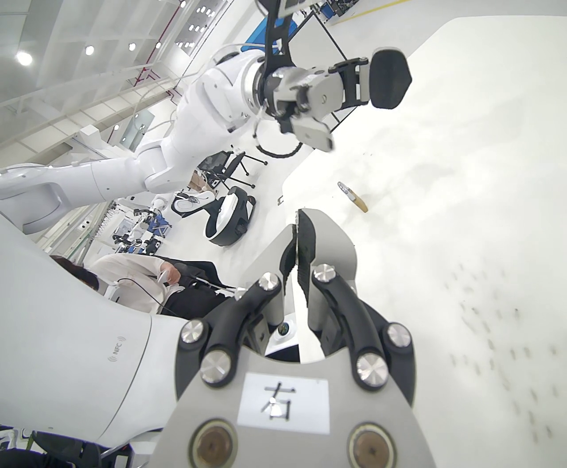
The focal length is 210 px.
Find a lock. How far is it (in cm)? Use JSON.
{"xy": [354, 198], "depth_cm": 34.9}
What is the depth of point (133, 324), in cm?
36.6
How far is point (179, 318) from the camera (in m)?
0.46
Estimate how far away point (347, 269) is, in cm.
9.6
